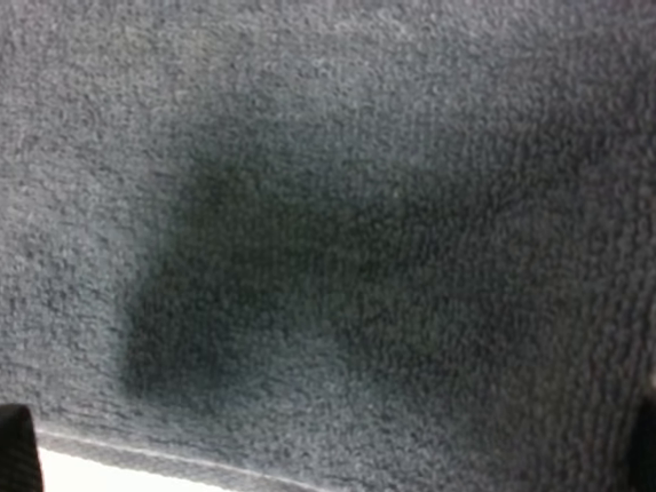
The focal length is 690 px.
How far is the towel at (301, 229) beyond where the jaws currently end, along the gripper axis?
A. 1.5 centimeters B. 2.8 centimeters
A
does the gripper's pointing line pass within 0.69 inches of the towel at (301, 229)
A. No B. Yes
A
